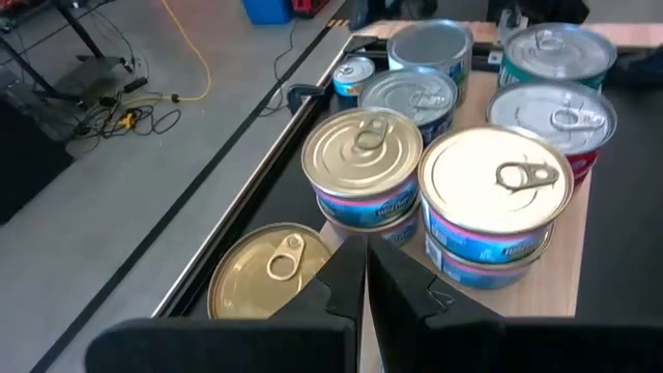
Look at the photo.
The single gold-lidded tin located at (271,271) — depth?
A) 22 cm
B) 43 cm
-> A) 22 cm
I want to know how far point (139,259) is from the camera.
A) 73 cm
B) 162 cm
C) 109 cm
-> B) 162 cm
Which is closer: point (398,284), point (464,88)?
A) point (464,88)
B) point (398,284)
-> B) point (398,284)
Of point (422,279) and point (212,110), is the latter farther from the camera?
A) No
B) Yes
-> B) Yes
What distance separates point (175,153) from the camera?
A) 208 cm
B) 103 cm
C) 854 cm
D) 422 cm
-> A) 208 cm
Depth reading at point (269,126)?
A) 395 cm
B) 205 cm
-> B) 205 cm
